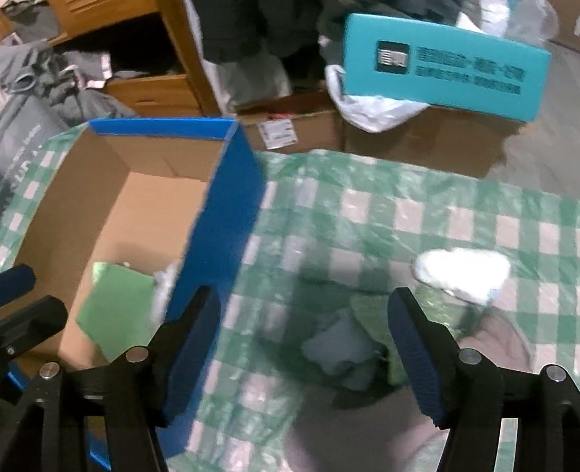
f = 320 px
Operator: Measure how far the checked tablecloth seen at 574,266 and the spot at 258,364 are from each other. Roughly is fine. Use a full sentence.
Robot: The Euclidean distance from the checked tablecloth seen at 574,266 to the spot at 258,364 measures 36 centimeters.
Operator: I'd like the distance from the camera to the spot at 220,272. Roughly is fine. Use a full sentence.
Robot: The camera sees the spot at 220,272 at a depth of 28 centimeters.
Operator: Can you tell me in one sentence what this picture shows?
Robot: Black gripper parts hang over a green and white checked cloth with several crumpled pieces of fabric on it, beside an open blue-edged box holding a green cloth, with a turquoise box and other clutter behind.
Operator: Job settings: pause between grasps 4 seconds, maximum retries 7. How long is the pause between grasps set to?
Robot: 4 seconds
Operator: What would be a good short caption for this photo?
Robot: A robot gripper reaches over crumpled cloths on a checked tablecloth.
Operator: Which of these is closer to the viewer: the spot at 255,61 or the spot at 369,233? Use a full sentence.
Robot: Of the spot at 255,61 and the spot at 369,233, the camera is closer to the spot at 369,233.
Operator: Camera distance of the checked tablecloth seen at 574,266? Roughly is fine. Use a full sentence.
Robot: From the lens, the checked tablecloth seen at 574,266 is about 26 centimeters away.
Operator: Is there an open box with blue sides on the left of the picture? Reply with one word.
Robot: Yes
